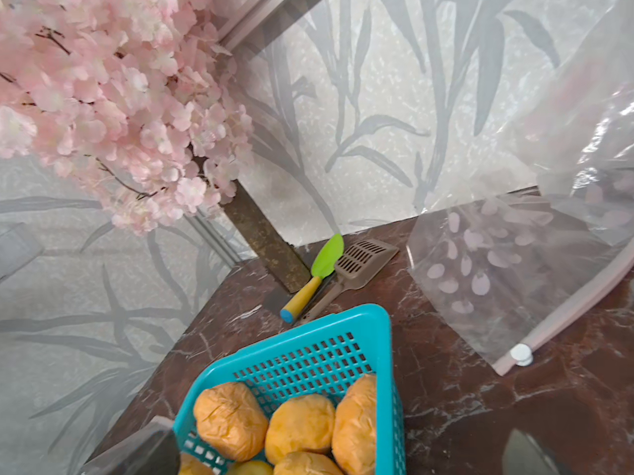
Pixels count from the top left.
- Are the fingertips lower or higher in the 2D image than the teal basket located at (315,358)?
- In the 2D image, the fingertips appear lower than the teal basket located at (315,358).
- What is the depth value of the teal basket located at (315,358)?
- Approximately 368 mm.
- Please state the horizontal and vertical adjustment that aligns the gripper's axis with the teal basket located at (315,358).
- Move the gripper 28 mm left and 172 mm down.
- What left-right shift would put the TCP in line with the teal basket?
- It comes to 28 mm left.
